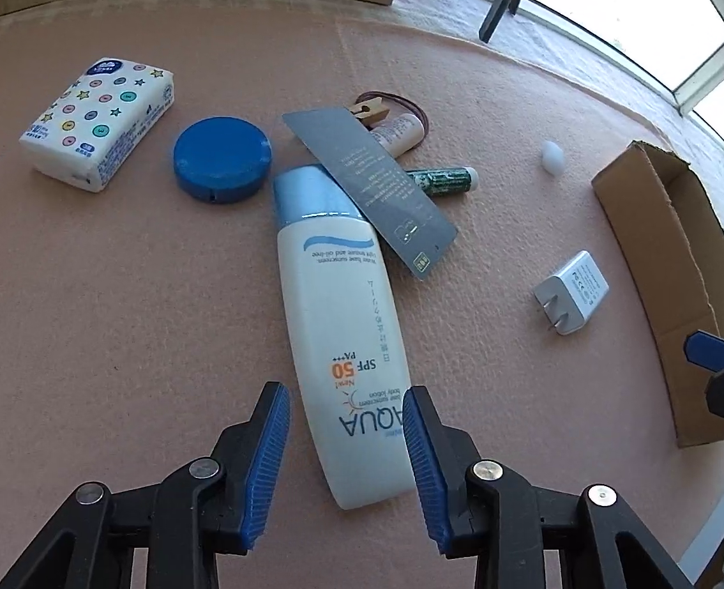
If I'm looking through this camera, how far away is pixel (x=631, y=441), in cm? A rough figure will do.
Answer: 21 centimeters.
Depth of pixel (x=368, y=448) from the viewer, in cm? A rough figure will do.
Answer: 13 centimeters.
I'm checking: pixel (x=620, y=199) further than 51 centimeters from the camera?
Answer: No.
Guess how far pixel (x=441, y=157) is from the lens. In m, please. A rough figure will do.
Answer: 0.24 meters.
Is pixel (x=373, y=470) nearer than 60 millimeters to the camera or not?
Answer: No.
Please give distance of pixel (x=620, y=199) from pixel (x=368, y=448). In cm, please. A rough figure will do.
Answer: 29 centimeters.
